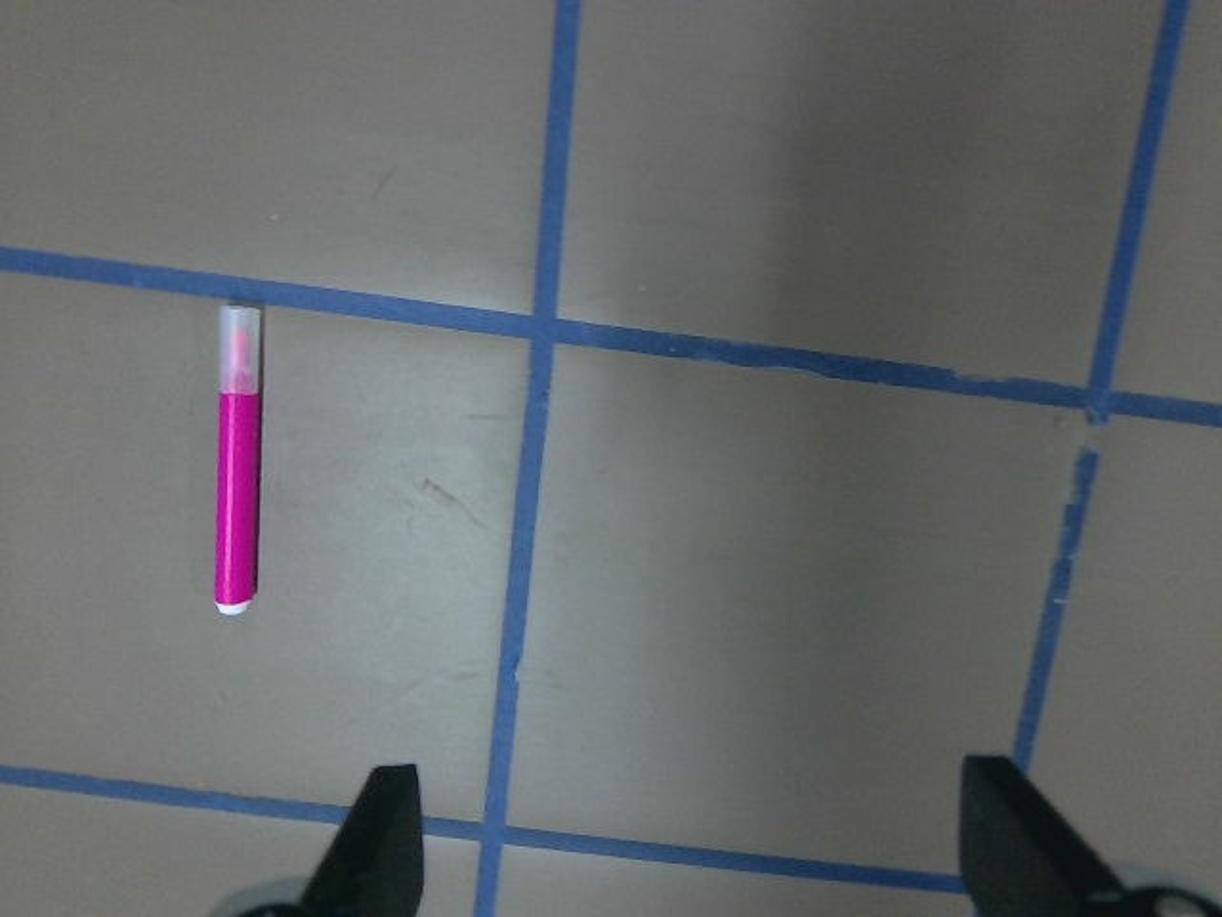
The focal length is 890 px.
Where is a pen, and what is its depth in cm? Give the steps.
Location: (235, 478)
Opposite edges: (235, 614), (242, 306)
Apparent size = √((242 - 235)² + (614 - 306)²) = 308 px
Physical size ≈ 13.6 cm
Distance = focal length · physical size / apparent size = 890 · 13.6 / 308 = 39.3 cm
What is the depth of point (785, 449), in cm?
38.9
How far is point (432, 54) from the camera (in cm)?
35.5
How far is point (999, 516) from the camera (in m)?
0.40
